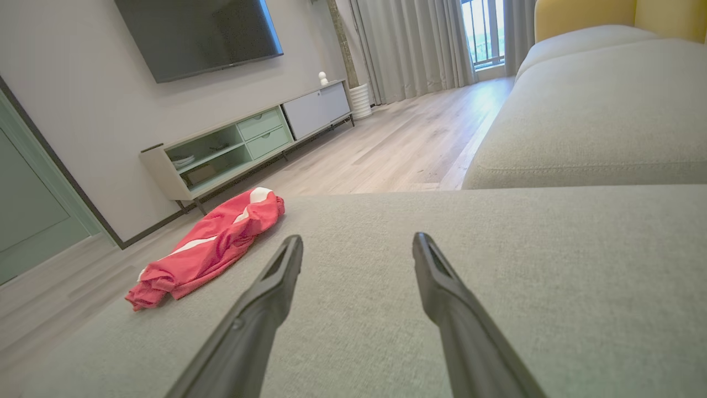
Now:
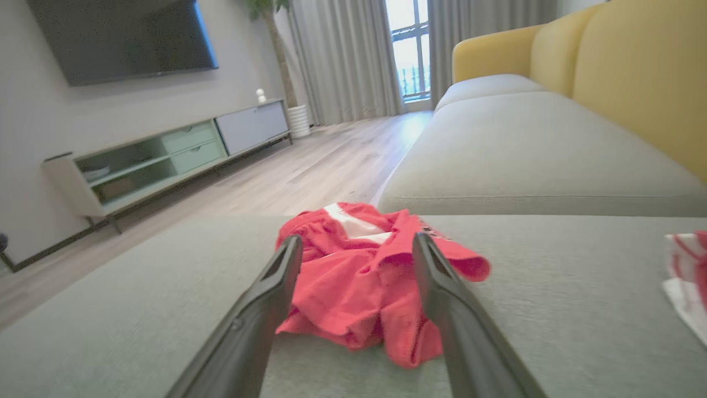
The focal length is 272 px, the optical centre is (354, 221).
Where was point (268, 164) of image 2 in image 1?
[331, 147]
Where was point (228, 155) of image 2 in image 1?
[295, 139]
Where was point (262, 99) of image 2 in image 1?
[324, 82]
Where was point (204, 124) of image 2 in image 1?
[272, 111]
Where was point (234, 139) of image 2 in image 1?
[299, 124]
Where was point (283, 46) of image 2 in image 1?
[343, 25]
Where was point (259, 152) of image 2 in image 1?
[322, 136]
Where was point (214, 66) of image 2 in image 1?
[279, 53]
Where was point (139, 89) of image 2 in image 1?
[214, 82]
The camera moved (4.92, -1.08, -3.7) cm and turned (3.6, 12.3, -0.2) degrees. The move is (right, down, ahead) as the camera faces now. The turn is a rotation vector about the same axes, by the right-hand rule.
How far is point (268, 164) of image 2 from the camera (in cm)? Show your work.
Match in image 1: (331, 147)
Lens distortion: small
With the camera's turn undone = (331, 147) rotated by (-3.6, -12.3, 0.2) degrees = (271, 162)
Shift in x = 271 - 268 = 3 px, too small to triangulate
Depth ≈ 247.0 cm
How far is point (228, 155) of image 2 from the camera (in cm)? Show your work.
Match in image 1: (295, 139)
Lens distortion: small
With the camera's turn undone = (295, 139) rotated by (-3.6, -12.3, 0.2) degrees = (232, 152)
Shift in x = 232 - 228 = 4 px, too small to triangulate
Depth ≈ 231.3 cm
